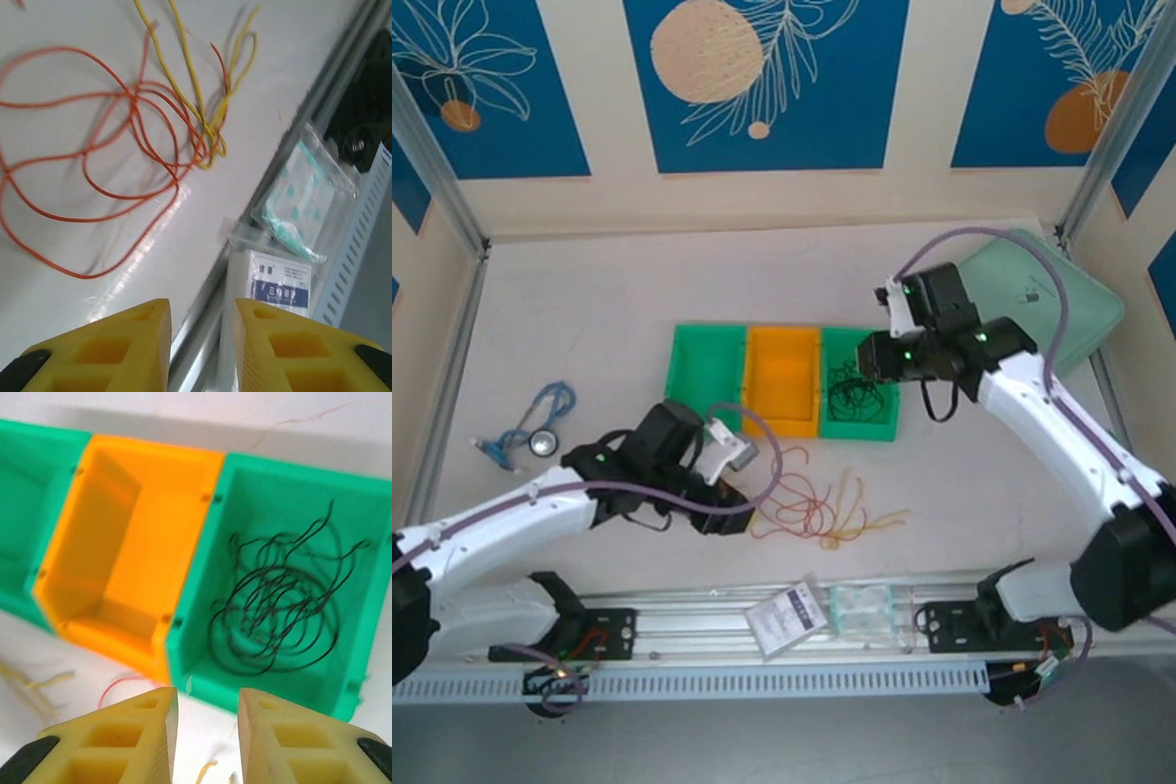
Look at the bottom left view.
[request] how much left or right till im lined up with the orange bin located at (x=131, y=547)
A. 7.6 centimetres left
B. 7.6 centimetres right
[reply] A
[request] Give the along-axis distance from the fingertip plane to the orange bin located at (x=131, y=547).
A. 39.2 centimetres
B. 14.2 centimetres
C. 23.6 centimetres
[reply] C
